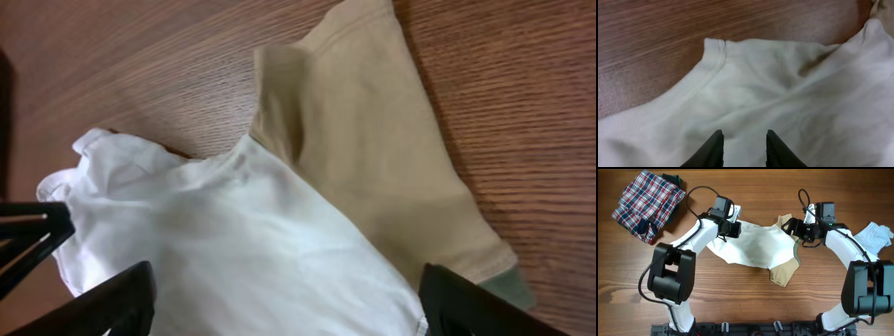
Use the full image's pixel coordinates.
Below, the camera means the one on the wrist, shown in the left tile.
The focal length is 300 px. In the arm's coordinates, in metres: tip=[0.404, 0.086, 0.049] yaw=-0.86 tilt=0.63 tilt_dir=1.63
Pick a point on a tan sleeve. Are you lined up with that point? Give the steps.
Tan sleeve: at (373, 159)
Spot straight below the gripper: (354, 234)
Offset right in the image ~ 0.008 m
Offset up in the image ~ 0.035 m
Image right, in the arm's axes = (cos(yaw), sin(yaw)) = (cos(-0.86), sin(-0.86)) = (0.652, -0.758)
Image up, in the arm's axes = (-sin(yaw), cos(yaw)) = (0.758, 0.652)
Move = offset right * image right + offset up * image up = 0.008 * (0.652, -0.758) + 0.035 * (0.758, 0.652) = (0.032, 0.017) m
Goal = tip + move = (0.404, 0.086) + (0.032, 0.017) = (0.436, 0.103) m
Length of the move = sqrt(0.032**2 + 0.017**2) = 0.036 m
Lined up (within 0.02 m)? 0.036 >= 0.02, so no
